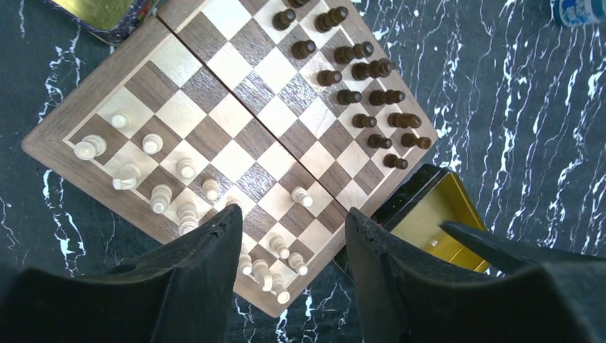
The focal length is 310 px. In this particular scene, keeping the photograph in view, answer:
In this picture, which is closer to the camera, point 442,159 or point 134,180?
point 134,180

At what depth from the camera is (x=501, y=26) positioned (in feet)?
1.29

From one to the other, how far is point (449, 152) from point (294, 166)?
0.23m

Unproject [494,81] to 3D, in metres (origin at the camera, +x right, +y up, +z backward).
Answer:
(0.264, 0.124, -0.411)

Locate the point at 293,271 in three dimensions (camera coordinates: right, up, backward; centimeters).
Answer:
(-0.5, -10.6, -33.9)

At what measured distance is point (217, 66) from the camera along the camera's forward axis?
0.863 feet

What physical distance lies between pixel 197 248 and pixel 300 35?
9.65 inches

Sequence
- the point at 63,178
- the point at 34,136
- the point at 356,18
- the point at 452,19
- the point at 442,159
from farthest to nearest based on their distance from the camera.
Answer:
the point at 442,159 > the point at 452,19 > the point at 356,18 > the point at 63,178 > the point at 34,136

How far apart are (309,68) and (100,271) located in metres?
0.28

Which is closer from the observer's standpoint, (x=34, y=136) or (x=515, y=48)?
(x=34, y=136)

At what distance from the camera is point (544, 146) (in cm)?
47.7

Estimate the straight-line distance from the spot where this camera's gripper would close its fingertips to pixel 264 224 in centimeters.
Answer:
17.0

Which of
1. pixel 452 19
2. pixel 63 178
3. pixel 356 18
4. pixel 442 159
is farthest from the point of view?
pixel 442 159

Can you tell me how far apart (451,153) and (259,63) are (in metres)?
0.29

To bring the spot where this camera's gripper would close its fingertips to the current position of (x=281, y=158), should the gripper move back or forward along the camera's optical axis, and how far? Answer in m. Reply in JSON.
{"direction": "forward", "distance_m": 0.154}

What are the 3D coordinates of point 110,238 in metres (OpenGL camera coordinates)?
(-0.176, -0.060, -0.289)

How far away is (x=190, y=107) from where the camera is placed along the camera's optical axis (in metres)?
0.26

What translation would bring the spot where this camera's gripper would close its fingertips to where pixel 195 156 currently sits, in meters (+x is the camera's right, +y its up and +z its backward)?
(-0.089, 0.033, -0.126)

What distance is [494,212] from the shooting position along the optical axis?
0.47 meters

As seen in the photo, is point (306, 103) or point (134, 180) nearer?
point (134, 180)

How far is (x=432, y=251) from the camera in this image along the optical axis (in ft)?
1.44

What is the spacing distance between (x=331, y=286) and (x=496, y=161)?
29.9cm

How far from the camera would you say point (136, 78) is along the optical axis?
0.24 metres

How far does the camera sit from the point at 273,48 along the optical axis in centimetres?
27.6

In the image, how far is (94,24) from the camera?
0.668 feet

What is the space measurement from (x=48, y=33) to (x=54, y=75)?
1.24 inches

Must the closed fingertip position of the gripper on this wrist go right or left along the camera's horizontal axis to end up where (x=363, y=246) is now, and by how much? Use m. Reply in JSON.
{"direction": "right", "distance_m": 0.024}
